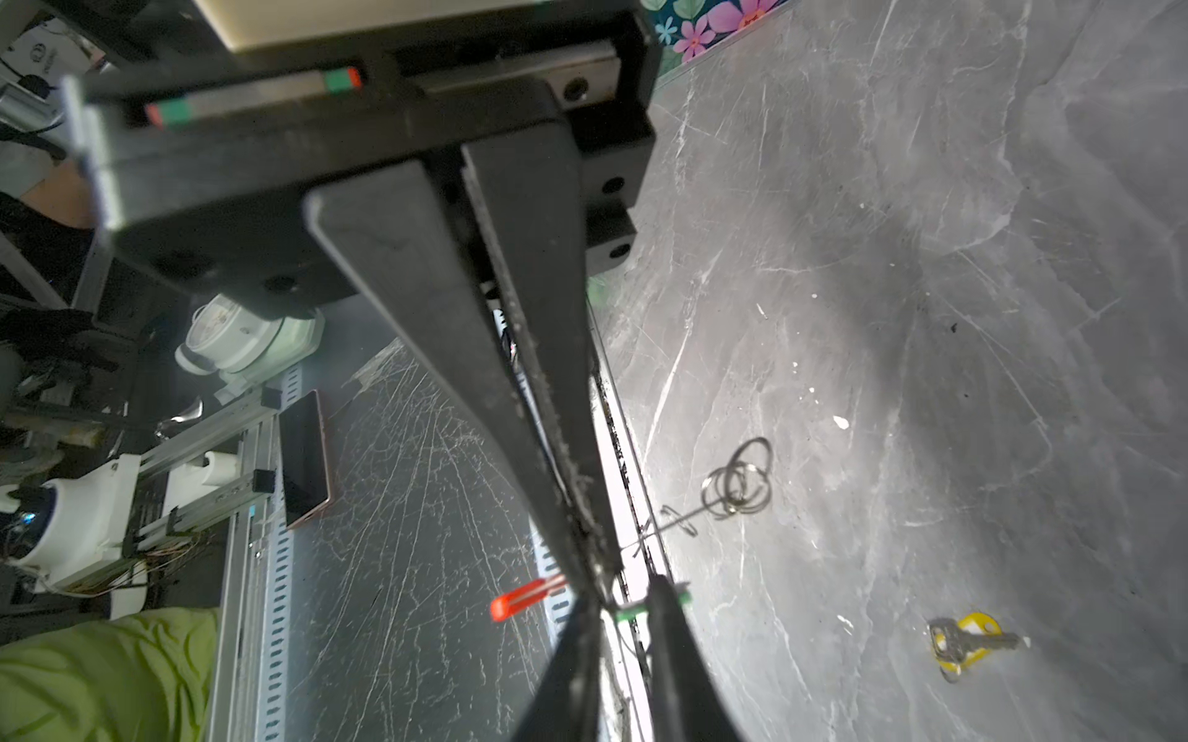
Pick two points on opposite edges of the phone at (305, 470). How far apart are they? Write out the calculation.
Actual size ≈ 16.2 cm
Opposite edges: (299, 398), (309, 516)
Apparent size = √((309 − 299)² + (516 − 398)²) = 118 px
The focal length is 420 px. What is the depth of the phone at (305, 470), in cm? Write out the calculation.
Distance = focal length × actual size ÷ apparent size = 420 × 16.2 ÷ 118 = 57.7 cm
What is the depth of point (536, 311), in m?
0.073
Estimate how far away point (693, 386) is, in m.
0.425
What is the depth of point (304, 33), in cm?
6.5
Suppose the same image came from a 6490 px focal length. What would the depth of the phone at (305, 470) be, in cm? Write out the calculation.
Distance = focal length × actual size ÷ apparent size = 6490 × 16.2 ÷ 118 = 891.0 cm
